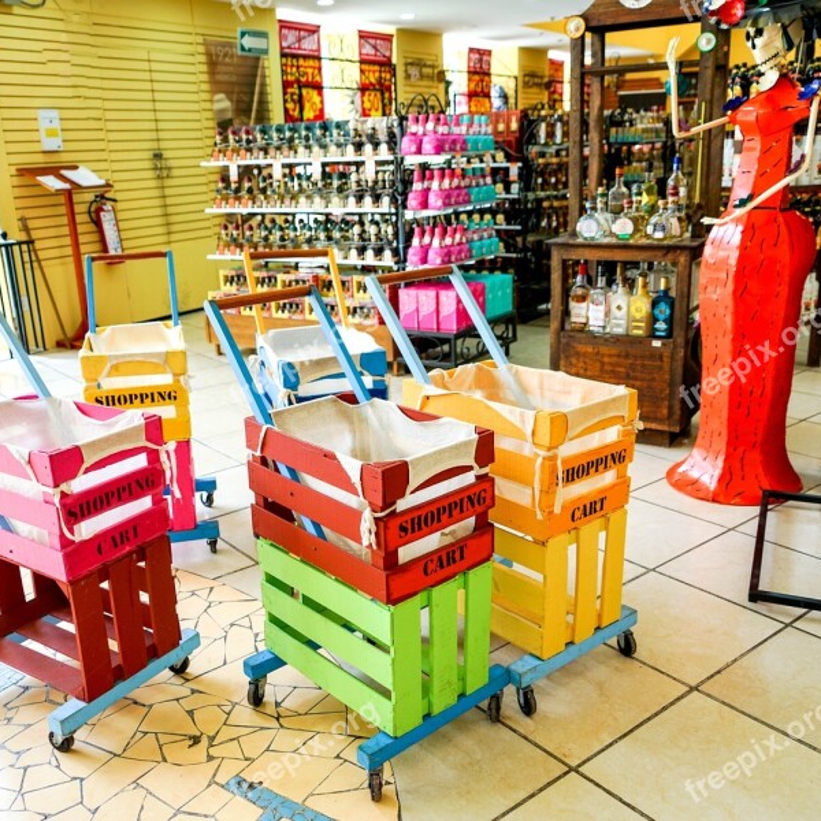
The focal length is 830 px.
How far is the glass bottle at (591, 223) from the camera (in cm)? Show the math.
Edges: (590, 201), (590, 241)
Actual span ~ 21.7 cm
Apparent span = 241 - 201 = 40 px
Depth = focal length * actual span / apparent span = 830 * 21.7 / 40 = 450.3 cm
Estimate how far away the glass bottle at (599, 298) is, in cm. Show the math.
Edges: (600, 264), (596, 332)
Actual span ~ 38.2 cm
Apparent span = sqrt((600 - 596)**2 + (332 - 264)**2) = 68 px
Depth = focal length * actual span / apparent span = 830 * 38.2 / 68 = 466.3 cm
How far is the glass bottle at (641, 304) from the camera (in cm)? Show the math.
Edges: (641, 272), (639, 336)
Actual span ~ 34.6 cm
Apparent span = sqrt((641 - 639)**2 + (336 - 272)**2) = 64 px
Depth = focal length * actual span / apparent span = 830 * 34.6 / 64 = 448.7 cm
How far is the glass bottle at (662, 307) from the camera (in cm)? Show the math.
Edges: (664, 275), (661, 338)
Actual span ~ 33.2 cm
Apparent span = sqrt((664 - 661)**2 + (338 - 275)**2) = 63 px
Depth = focal length * actual span / apparent span = 830 * 33.2 / 63 = 437.4 cm
